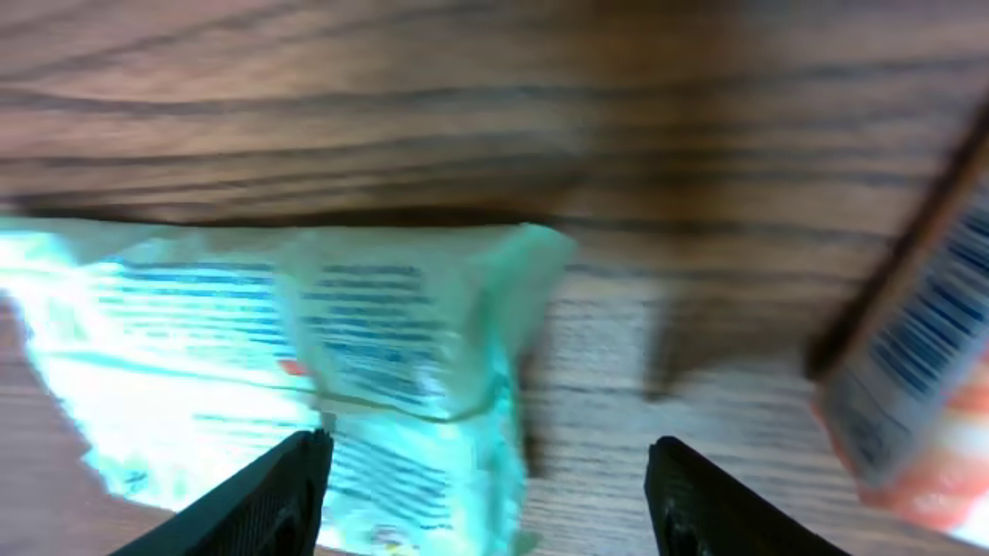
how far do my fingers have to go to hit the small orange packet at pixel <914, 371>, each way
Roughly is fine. Approximately 6 cm to the right, 3 cm up and 1 cm back.
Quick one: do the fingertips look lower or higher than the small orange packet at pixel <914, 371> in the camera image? The fingertips are lower in the camera image.
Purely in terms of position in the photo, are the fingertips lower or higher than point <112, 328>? The fingertips are lower in the photo.
